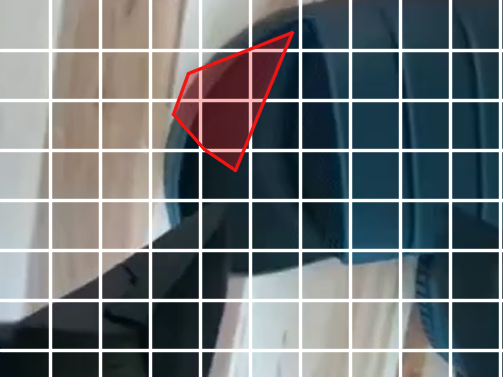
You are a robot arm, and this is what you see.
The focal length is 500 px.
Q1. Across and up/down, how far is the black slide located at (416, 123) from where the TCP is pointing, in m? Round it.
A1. Right: 0.03 m and up: 0.00 m

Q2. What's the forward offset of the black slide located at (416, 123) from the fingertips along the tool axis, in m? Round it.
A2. Around 0.07 m

